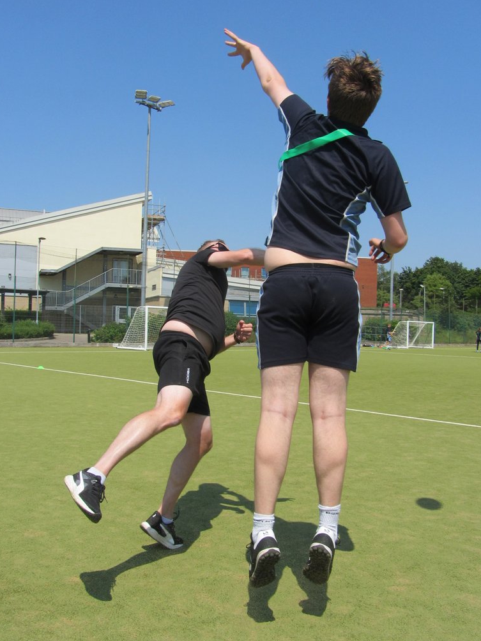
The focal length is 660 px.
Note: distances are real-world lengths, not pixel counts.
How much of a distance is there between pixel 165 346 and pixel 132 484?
1634 millimetres

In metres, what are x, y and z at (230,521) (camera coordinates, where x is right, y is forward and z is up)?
(-0.06, 3.84, -1.17)

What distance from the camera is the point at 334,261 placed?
283 cm

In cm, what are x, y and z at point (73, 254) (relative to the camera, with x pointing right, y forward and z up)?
(-1248, 4907, 493)

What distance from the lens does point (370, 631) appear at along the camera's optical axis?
8.06ft

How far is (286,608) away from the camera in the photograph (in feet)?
8.74

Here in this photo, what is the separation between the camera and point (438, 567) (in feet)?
10.2

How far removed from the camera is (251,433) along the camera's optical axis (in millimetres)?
6897

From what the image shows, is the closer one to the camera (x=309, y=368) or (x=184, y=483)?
(x=309, y=368)

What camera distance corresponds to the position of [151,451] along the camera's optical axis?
5715 mm

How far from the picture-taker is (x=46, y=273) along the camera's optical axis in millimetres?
45527

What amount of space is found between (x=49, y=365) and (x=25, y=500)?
13.3 m

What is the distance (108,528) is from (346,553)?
1295 mm

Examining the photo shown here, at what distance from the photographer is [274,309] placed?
2818 millimetres

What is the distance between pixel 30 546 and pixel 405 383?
11.6 m

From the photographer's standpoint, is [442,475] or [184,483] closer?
[184,483]

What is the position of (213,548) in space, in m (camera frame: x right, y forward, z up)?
(-0.14, 3.36, -1.17)

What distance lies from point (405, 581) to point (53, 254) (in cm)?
4780

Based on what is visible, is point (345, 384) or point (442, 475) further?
point (442, 475)

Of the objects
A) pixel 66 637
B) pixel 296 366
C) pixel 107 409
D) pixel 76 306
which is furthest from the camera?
pixel 76 306

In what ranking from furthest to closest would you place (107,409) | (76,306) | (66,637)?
(76,306) > (107,409) > (66,637)

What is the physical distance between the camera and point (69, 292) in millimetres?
43199

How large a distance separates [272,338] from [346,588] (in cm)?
114
